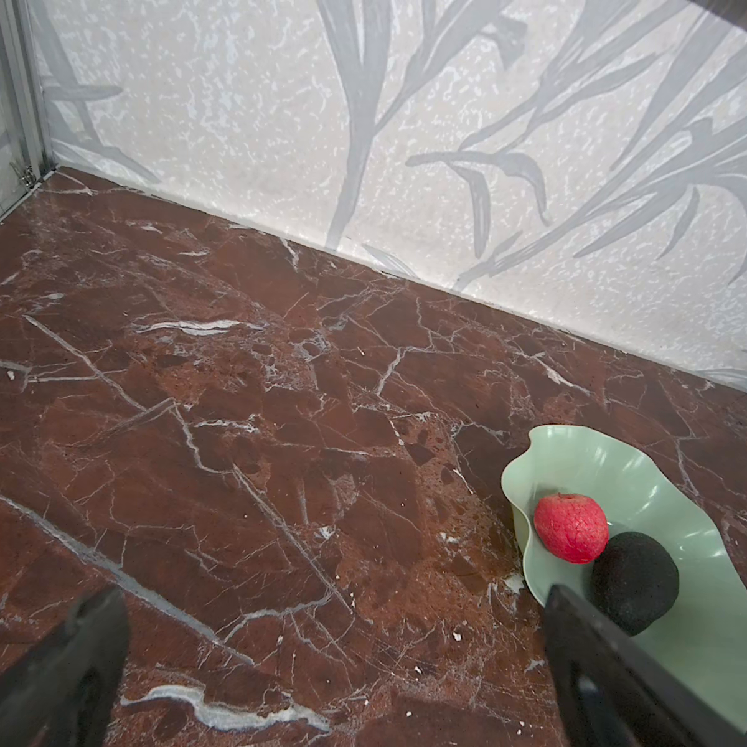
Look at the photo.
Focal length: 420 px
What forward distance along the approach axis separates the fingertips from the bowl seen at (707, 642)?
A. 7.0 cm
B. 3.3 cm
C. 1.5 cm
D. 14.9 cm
D
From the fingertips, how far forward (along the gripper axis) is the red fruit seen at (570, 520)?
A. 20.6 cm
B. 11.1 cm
A
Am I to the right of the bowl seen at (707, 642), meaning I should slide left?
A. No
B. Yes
A
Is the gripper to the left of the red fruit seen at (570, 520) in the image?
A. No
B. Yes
B
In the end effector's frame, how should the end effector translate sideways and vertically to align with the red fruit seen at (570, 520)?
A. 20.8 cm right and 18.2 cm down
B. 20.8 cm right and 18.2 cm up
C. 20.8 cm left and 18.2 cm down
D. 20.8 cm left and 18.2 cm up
A
